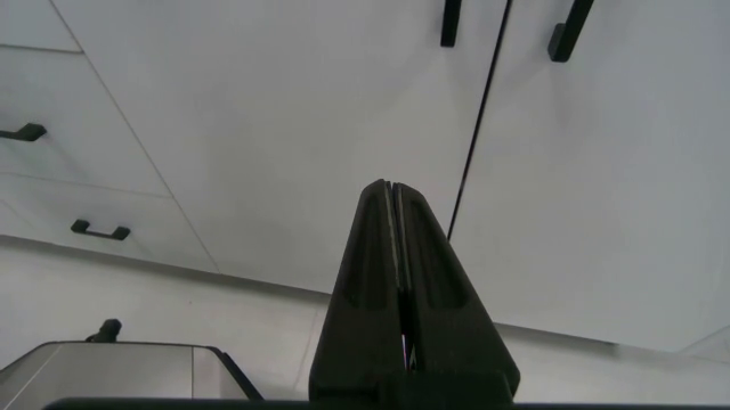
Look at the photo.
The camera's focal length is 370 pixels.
how far away is the spot at (260, 292) from the spot at (275, 240)
Report lengths in cm. No need to be exact. Don't use digits.

Twenty-four centimetres

how far away is the spot at (456, 129) from the spot at (435, 25)
Report lengths in cm. No need to be exact. Don't use digits.

Eleven centimetres

how far away is the spot at (533, 132) from the spot at (288, 278)
Report lengths in cm. No need to be exact. Don't use digits.

Fifty-two centimetres

Hey, which is nearer the camera, the spot at (260, 292) or the spot at (456, 129)?

The spot at (456, 129)

Let me know the depth of the spot at (275, 240). Report lengths in cm. No need to be exact. Don't use digits.

Sixty-two centimetres

